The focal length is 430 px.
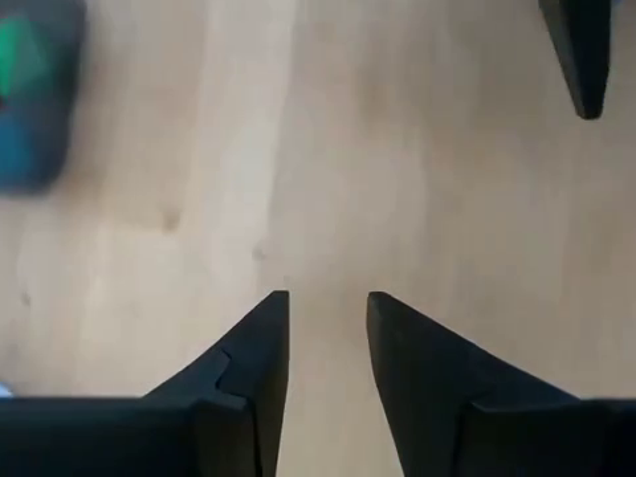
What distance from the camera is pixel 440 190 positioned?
20.8cm

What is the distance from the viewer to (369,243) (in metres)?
0.210

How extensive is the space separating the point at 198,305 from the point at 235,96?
0.360 ft

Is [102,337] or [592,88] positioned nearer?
[592,88]

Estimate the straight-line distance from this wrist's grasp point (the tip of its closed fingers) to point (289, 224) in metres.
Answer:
0.109

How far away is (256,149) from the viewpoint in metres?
0.217

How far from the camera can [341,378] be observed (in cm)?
20.9

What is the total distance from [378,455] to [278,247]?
11.1cm

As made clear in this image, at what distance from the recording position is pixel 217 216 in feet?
0.715

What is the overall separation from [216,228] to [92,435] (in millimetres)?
189

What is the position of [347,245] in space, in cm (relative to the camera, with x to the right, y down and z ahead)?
(1.4, 0.4, 21.1)

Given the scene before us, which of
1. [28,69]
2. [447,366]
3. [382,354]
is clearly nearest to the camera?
[447,366]

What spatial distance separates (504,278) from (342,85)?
4.73 inches

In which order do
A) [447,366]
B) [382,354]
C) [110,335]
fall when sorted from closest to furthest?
[447,366]
[382,354]
[110,335]

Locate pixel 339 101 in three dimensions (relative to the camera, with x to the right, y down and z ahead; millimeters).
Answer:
(10, -68, 214)

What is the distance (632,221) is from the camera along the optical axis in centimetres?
19.9

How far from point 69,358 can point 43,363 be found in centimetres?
1.7

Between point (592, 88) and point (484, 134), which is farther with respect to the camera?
point (484, 134)

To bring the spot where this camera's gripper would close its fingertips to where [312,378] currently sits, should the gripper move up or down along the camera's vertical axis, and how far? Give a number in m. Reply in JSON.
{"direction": "down", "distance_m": 0.048}

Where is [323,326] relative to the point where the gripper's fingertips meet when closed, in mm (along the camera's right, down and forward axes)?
(1, 23, 101)

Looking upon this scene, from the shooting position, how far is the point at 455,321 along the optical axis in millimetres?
205

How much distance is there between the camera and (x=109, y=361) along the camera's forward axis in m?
0.221

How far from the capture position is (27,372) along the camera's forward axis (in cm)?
22.5

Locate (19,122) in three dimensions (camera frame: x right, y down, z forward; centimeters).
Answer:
(-14.2, -5.5, 19.3)

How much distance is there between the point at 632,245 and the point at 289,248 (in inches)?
6.07

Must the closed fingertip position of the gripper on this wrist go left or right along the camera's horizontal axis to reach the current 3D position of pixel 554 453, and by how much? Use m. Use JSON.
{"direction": "right", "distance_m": 0.021}
